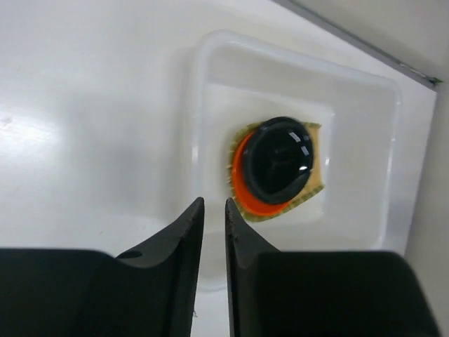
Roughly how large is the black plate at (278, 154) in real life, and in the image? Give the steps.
Physical size ≈ 14.6 cm
Edges: (278, 117), (278, 203)
Size in the image = 203 − 117 = 86 px
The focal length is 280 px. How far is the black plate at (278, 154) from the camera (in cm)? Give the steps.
Distance = focal length × physical size ÷ size in the image = 280 × 14.6 ÷ 86 = 47.5 cm
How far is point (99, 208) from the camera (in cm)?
37.9
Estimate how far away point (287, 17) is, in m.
0.491
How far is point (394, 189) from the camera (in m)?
0.716
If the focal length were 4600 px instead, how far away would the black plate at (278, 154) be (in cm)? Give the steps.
Distance = focal length × physical size ÷ size in the image = 4600 × 14.6 ÷ 86 = 780.9 cm
